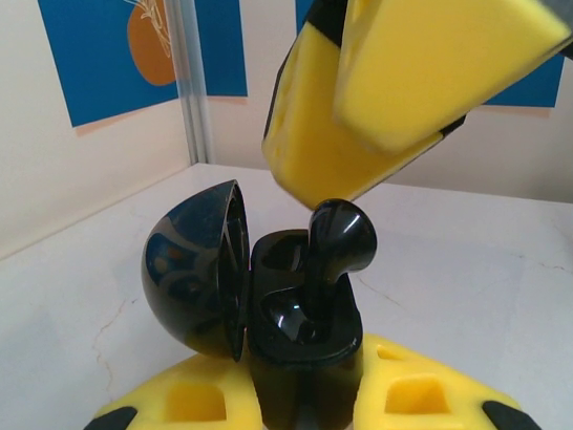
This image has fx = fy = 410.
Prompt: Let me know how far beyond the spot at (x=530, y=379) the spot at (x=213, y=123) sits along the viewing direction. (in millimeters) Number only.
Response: 559

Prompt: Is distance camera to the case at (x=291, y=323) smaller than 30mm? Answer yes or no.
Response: No.

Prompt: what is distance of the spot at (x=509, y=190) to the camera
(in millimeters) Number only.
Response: 662

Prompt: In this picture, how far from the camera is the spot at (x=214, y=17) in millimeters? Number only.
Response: 772

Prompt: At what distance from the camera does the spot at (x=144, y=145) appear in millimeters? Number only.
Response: 767

